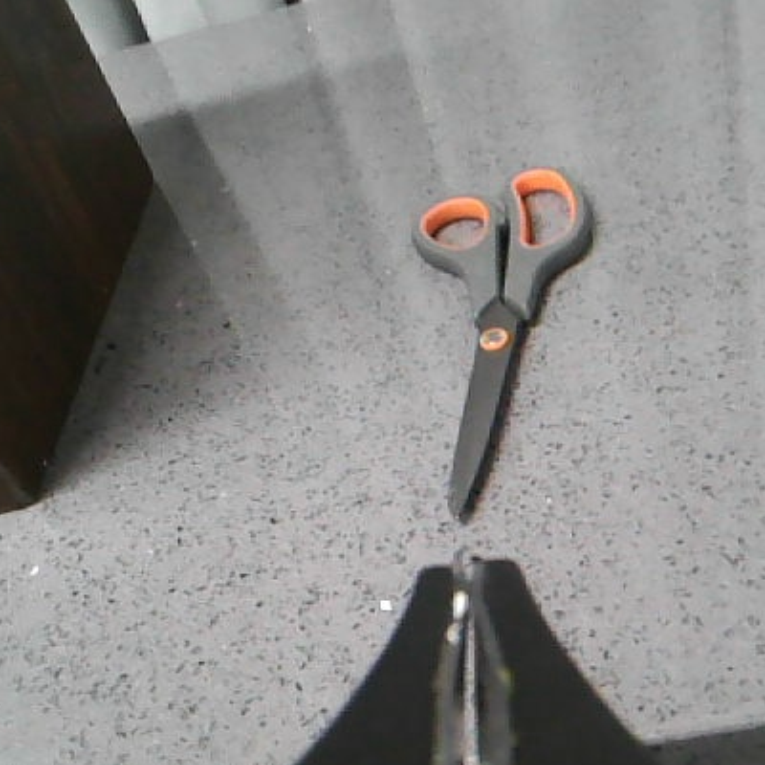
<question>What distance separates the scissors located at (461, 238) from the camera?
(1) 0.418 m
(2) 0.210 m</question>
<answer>1</answer>
